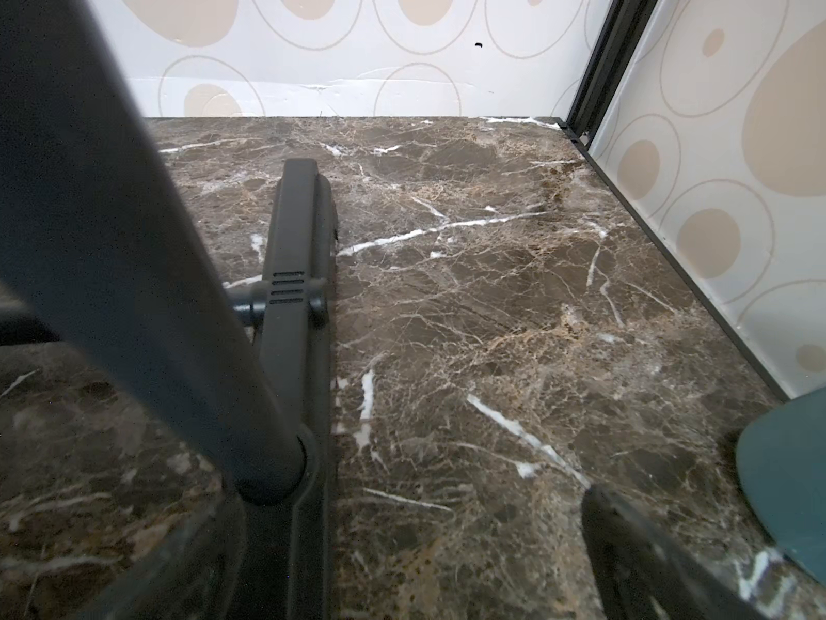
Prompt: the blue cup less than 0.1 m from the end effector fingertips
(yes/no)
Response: no

